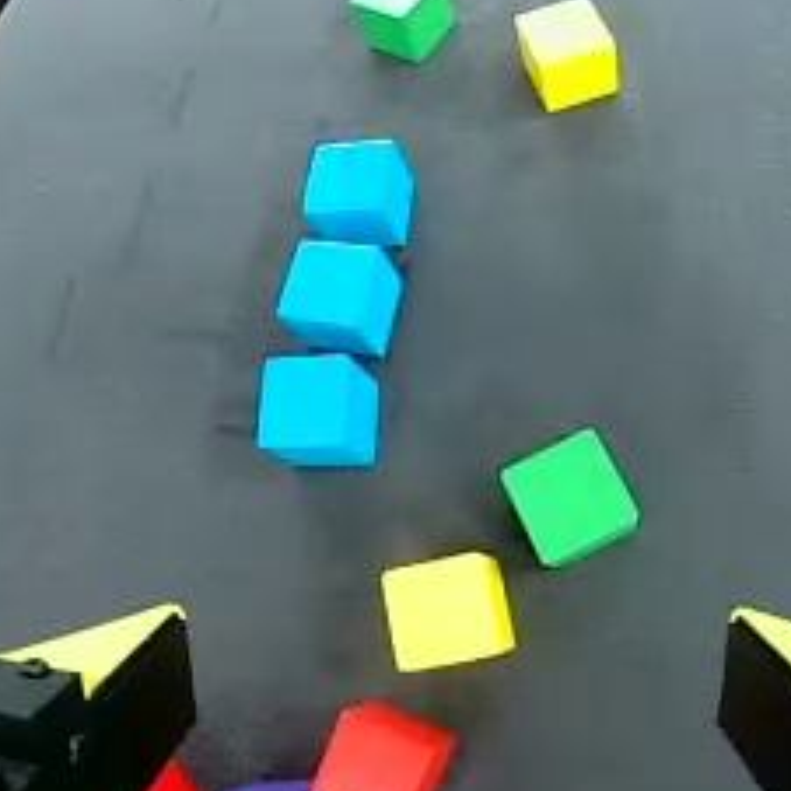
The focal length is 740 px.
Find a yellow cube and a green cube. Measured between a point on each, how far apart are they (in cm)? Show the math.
Yellow cube: pixel (446, 600), depth ≈ 20.0 cm
Green cube: pixel (572, 495), depth ≈ 20.2 cm
Offset in the image plane ≈ 4.6 cm
Depth offset = 20.2 − 20.0 = 0.2 cm
Total distance = √(offset in the image plane² + depth offset²) = √(4.6² + 0.2²) = 4.6 cm
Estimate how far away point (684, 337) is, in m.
0.240
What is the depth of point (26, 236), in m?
0.331
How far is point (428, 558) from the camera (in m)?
0.235
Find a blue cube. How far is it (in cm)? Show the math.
Location: (323, 397)
Edges: (260, 411), (379, 411)
Size in the image = 379 − 260 = 119 px
Physical size ≈ 3.9 cm
Depth = focal length × physical size / size in the image = 740 × 3.9 / 119 = 24.3 cm
